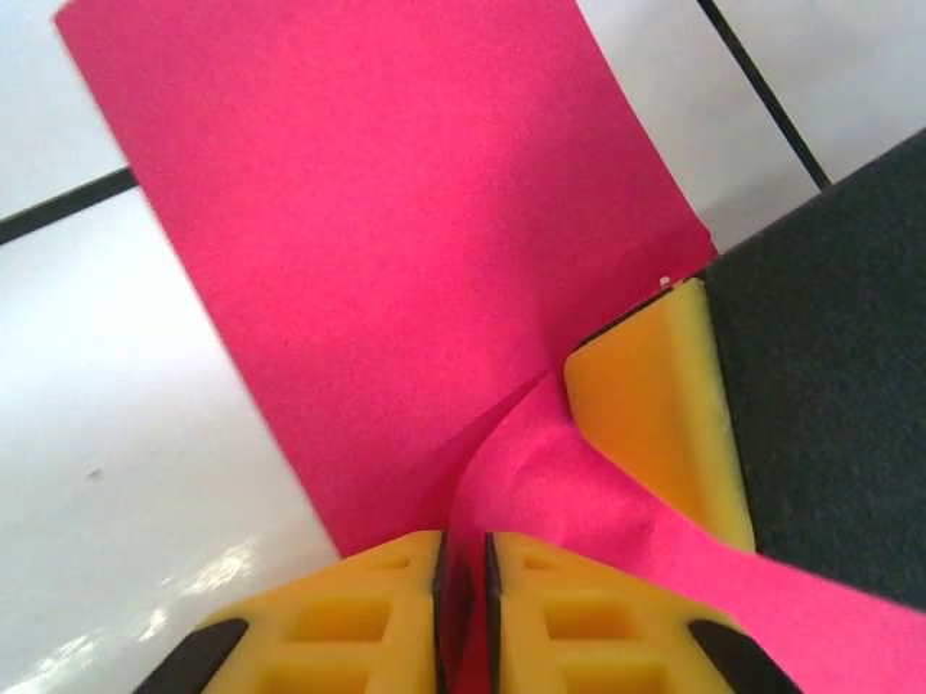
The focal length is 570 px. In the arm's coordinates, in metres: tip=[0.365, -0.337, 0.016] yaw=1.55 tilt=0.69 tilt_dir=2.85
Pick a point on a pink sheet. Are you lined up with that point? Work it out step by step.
Pink sheet: pixel (407, 194)
Going straight down, the gripper lands at: (467, 557)
Error right in the picture: about -0.010 m
Error up in the picture: about 0.066 m
Picture right, in the arm's axes = (cos(yaw), sin(yaw)) = (cos(1.55), sin(1.55)) = (0.021, 1.000)
Picture up, in the arm's axes = (-sin(yaw), cos(yaw)) = (-1.000, 0.021)
Move = error right * picture right + error up * picture up = -0.010 * (0.021, 1.000) + 0.066 * (-1.000, 0.021) = (-0.066, -0.009) m
Target = tip + move = (0.365, -0.337) + (-0.066, -0.009) = (0.299, -0.346) m
Distance to move = sqrt((-0.066)^2 + (-0.009)^2) = 0.067 m
Lined up (within 0.02 m)? 0.067 >= 0.02, so no
